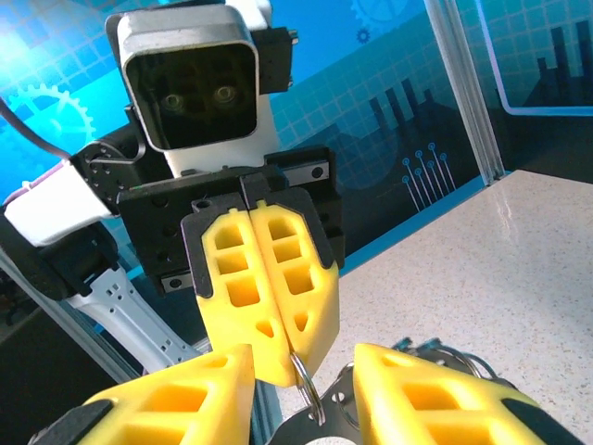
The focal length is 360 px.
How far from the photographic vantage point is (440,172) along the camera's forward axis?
0.901 m

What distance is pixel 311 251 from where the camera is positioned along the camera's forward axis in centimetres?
13.3

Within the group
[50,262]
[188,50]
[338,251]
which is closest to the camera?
[188,50]

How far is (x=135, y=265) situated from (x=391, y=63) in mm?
713

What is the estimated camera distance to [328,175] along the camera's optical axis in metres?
0.183

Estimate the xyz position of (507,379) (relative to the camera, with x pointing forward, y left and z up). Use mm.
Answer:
(453, -264, -193)

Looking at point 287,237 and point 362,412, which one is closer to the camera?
point 362,412

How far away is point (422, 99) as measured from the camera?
0.834 meters

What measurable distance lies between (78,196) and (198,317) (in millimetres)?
605

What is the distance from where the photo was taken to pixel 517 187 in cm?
78.7

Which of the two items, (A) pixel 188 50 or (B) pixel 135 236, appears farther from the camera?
(B) pixel 135 236

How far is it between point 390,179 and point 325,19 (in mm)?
378

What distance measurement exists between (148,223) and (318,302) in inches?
3.27

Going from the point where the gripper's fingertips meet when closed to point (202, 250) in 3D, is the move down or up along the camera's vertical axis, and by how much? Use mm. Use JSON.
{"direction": "up", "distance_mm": 26}

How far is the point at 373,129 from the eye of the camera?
830 mm

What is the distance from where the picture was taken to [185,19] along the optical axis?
116 mm

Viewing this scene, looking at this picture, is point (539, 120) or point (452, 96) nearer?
point (539, 120)

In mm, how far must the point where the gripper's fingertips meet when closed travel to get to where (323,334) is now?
30

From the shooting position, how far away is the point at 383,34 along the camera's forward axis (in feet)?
2.534

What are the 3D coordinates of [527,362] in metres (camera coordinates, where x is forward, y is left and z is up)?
(0.458, -0.294, -0.175)

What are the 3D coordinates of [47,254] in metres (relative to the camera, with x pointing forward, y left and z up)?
(0.406, 0.283, -0.032)

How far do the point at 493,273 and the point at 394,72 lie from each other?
1.561 feet

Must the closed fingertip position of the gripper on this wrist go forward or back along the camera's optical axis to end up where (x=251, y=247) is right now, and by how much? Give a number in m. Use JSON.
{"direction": "forward", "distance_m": 0.039}

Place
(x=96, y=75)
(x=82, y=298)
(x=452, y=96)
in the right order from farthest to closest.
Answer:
(x=452, y=96)
(x=96, y=75)
(x=82, y=298)

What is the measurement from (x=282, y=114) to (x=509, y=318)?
565mm

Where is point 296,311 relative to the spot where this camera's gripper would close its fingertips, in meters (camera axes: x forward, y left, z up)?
(0.026, 0.002, 0.007)

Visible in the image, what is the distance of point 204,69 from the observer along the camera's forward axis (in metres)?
0.119
